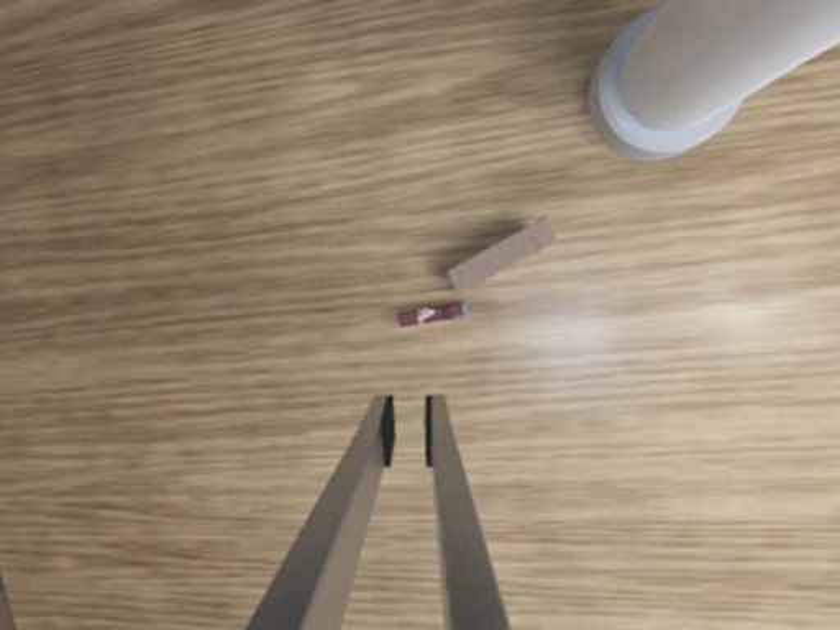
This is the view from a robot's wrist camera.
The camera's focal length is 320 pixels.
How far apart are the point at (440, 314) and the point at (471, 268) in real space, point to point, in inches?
1.9 inches.

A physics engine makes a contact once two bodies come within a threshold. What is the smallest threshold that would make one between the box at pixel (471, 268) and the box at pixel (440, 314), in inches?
0.3 inches.

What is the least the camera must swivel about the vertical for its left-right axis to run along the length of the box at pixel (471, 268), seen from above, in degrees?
29 degrees.

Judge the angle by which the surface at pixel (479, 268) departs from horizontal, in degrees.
0 degrees.

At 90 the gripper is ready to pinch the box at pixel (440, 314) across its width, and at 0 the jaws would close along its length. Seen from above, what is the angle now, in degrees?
9 degrees.

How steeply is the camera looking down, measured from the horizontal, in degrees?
80 degrees.

